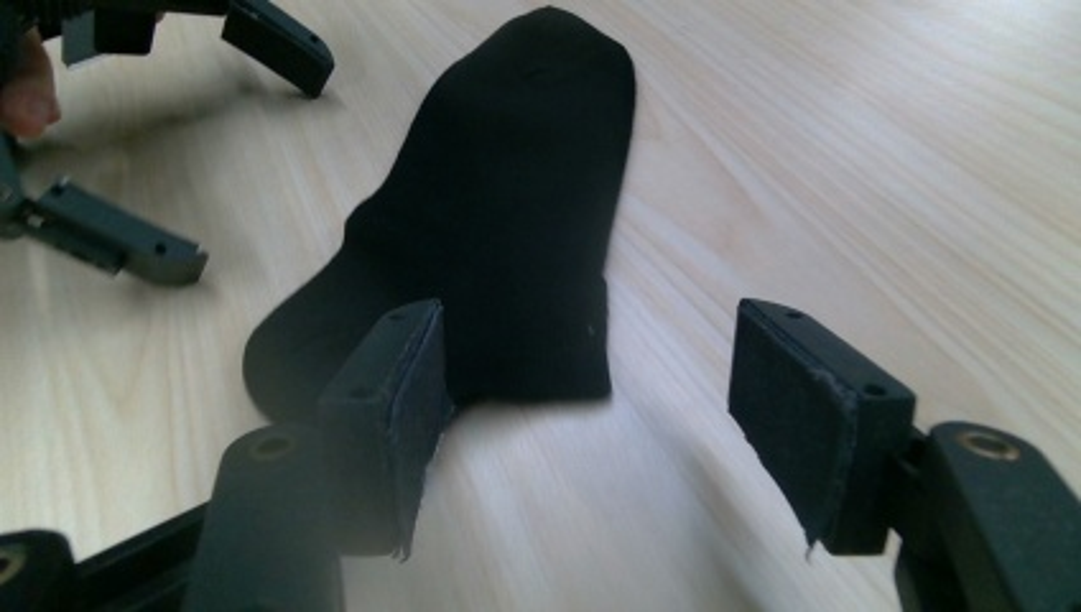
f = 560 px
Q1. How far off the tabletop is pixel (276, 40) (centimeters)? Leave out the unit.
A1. 2.3

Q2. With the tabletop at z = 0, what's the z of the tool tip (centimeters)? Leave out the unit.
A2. 3.5

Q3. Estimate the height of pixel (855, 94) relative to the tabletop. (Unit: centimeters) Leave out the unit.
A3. 0.0

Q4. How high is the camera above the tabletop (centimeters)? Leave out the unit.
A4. 13.2

